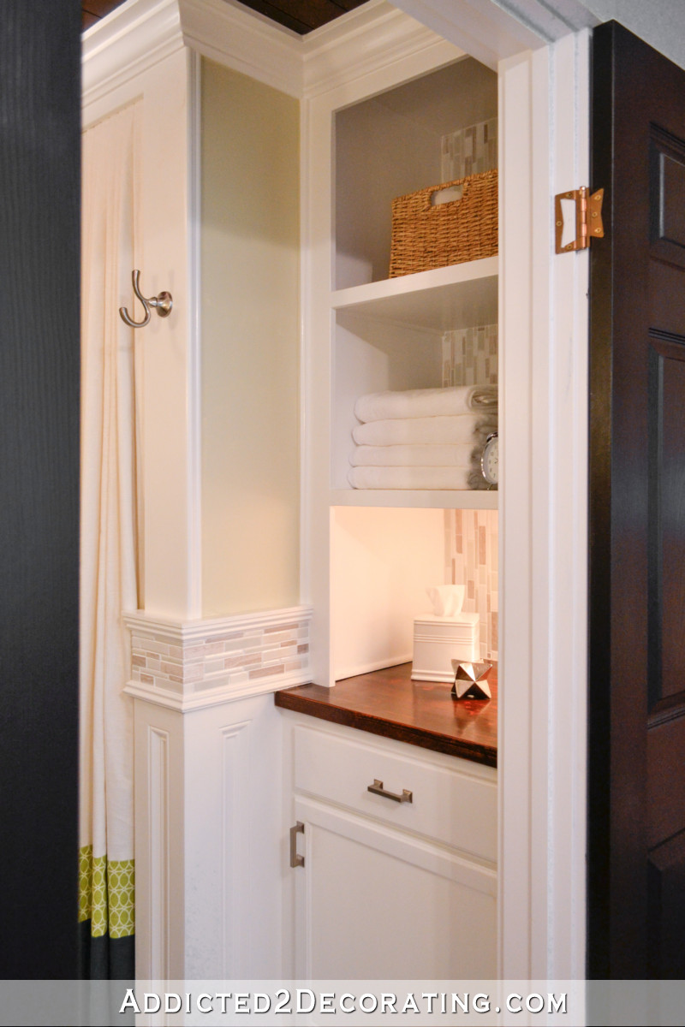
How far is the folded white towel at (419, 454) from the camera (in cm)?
164.6
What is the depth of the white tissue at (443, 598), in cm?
182.1
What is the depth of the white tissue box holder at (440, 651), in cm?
179.5
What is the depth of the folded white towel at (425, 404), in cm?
163.3
